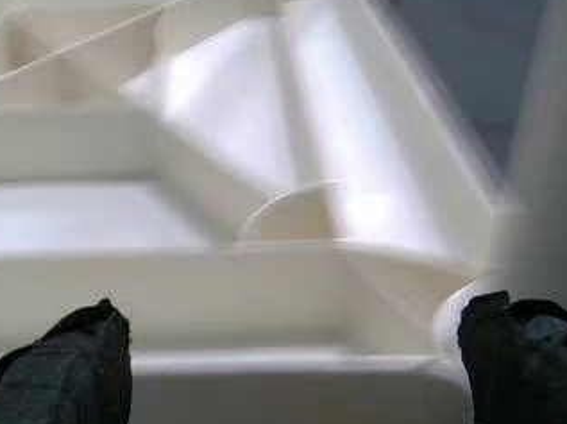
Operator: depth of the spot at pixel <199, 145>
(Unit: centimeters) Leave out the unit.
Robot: 23.4
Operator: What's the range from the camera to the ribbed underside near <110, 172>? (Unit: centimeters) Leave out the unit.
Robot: 24.8
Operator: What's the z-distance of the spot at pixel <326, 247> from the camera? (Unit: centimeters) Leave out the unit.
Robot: 16.3
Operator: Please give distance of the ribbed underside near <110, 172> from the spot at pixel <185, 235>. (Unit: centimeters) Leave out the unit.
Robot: 4.2
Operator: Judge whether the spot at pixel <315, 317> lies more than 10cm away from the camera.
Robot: Yes.
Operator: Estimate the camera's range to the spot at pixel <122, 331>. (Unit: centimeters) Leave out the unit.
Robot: 10.2
